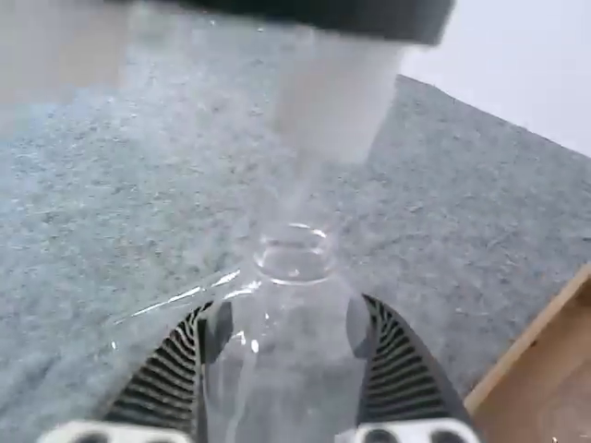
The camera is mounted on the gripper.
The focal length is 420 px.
In this photo, of pixel (395, 365) and pixel (104, 217), the more distant one is pixel (104, 217).
The distance between the lens and pixel (535, 281) is two hundred sixty-five millimetres.
Pixel (442, 303) has a depth from the camera of two hundred fifty-one millimetres.
Between pixel (525, 200) and pixel (137, 76), the lens is nearest to pixel (525, 200).
